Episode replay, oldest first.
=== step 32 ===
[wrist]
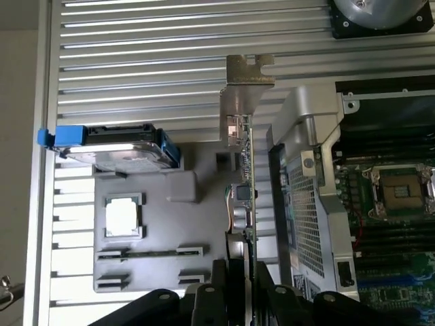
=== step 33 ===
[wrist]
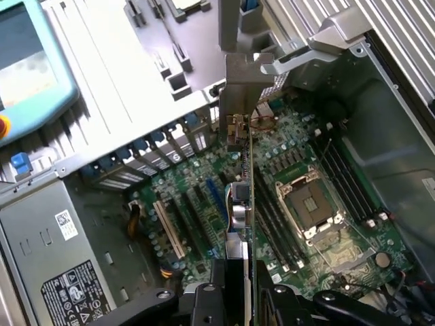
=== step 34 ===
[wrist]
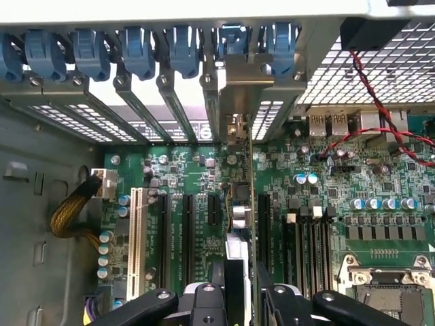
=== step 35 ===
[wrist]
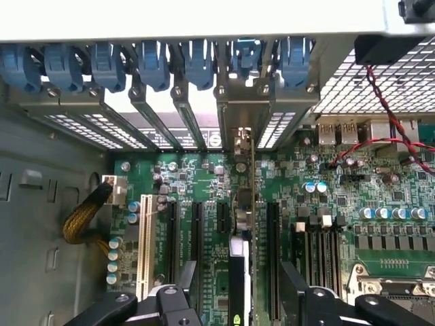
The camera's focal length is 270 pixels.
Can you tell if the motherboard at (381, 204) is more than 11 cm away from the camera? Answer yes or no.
yes
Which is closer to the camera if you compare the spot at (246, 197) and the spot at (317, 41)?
the spot at (317, 41)
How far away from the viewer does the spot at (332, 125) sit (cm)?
roughly 21.4 cm
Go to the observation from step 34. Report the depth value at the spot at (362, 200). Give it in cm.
roughly 21.1 cm
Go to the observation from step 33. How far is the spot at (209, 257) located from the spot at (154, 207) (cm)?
roughly 10.9 cm
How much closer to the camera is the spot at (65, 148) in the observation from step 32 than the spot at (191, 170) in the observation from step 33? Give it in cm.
15.1 cm
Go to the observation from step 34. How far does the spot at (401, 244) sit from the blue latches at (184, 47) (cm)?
roughly 22.2 cm
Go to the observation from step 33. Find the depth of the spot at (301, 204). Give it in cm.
roughly 38.7 cm
